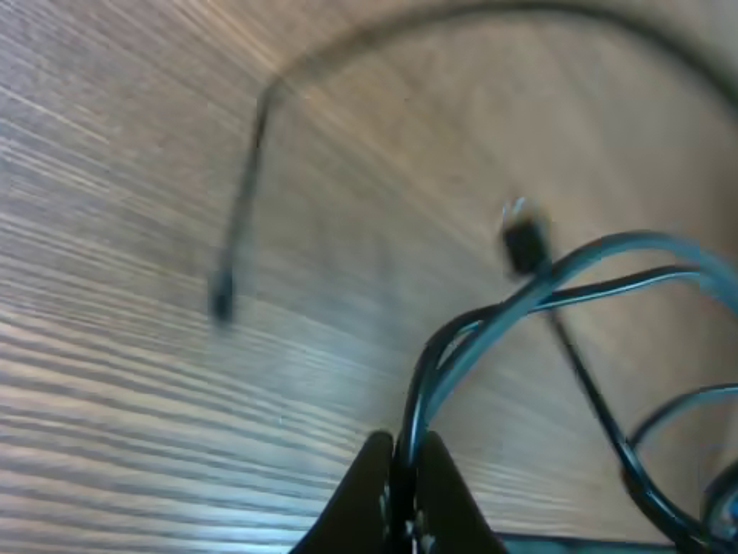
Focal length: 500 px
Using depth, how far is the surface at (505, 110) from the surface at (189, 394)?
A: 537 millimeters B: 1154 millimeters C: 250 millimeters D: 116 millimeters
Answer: C
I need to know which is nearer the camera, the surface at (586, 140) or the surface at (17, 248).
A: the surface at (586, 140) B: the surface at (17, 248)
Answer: B
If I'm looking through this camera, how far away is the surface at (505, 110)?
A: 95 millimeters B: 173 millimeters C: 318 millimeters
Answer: C
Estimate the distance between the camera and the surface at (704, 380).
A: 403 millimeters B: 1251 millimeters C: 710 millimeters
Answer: C
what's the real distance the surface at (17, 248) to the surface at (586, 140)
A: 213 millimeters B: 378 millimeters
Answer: B
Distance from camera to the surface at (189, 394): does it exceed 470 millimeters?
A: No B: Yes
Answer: A
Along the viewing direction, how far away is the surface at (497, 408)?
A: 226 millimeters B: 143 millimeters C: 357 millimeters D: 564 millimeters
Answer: C
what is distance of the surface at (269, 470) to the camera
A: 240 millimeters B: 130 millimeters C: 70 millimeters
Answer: A
